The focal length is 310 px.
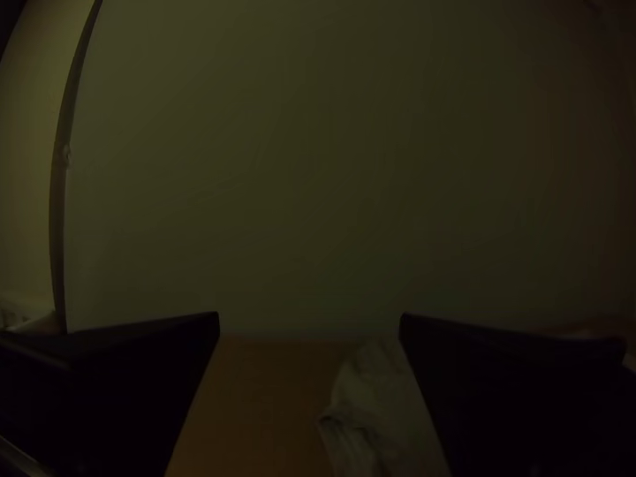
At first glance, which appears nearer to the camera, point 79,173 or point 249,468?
point 249,468

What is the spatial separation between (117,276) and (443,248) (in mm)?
710

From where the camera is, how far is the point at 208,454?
240 millimetres

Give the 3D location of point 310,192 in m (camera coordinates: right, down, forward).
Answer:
(-0.014, -0.088, 0.576)

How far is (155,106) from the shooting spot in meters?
0.552

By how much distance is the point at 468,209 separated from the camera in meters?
0.589

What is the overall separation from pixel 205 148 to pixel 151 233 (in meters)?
0.209

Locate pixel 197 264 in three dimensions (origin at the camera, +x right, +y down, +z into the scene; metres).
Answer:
(-0.240, 0.052, 0.577)

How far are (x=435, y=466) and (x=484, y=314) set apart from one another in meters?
0.468

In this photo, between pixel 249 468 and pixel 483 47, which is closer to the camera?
pixel 249 468

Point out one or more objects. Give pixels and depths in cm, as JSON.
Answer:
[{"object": "shirt", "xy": [382, 401], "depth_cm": 35.7}]

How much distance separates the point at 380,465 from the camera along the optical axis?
234 mm

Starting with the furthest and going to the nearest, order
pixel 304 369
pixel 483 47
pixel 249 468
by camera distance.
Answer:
pixel 483 47 > pixel 304 369 > pixel 249 468

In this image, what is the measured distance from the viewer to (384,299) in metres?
0.594

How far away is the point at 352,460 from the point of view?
24.7cm

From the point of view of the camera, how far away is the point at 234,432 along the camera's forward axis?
0.285 metres

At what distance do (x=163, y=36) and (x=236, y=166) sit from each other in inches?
15.68

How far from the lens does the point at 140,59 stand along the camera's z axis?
0.540 meters
